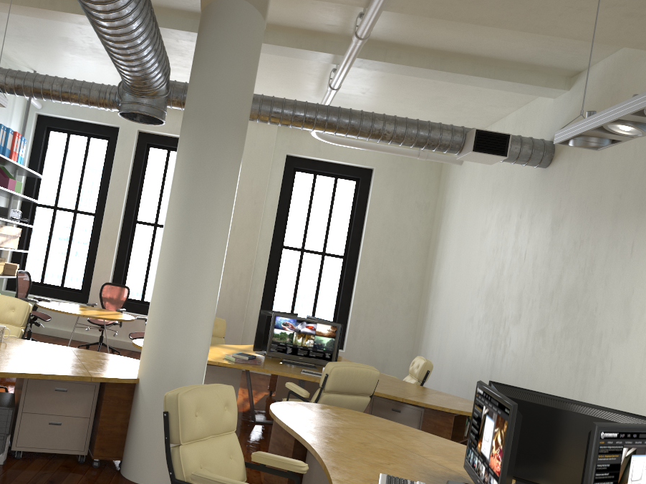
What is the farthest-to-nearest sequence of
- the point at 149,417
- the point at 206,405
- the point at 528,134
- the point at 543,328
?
the point at 528,134 > the point at 543,328 > the point at 149,417 > the point at 206,405

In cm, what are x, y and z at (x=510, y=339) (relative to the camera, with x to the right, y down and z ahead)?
(215, 114, 794)

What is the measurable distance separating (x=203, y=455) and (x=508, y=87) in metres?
6.01

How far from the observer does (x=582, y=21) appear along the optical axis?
5.60 m

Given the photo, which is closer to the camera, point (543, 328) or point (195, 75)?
point (195, 75)

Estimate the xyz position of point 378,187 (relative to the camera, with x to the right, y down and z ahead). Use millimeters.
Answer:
(952, -973, 11679)

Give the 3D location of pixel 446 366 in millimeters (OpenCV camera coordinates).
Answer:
(1777, 1844, 9820)

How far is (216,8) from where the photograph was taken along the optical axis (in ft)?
15.7

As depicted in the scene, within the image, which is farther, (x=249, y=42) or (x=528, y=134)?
(x=528, y=134)

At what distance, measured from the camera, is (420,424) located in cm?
663

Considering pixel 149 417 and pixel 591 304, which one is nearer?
pixel 149 417

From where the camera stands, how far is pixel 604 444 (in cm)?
295

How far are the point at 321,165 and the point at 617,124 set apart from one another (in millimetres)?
7915

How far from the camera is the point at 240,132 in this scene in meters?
4.85

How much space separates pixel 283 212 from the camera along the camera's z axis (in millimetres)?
11606

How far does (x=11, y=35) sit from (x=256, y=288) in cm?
571

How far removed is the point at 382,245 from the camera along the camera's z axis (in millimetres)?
11628

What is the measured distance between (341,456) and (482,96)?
6.16 metres

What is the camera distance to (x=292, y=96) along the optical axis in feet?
31.6

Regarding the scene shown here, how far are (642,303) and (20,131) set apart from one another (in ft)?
32.2

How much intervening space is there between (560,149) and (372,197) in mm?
4398

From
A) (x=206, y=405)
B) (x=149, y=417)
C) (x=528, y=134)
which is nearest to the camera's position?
(x=206, y=405)

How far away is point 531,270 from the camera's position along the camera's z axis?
7.74 m
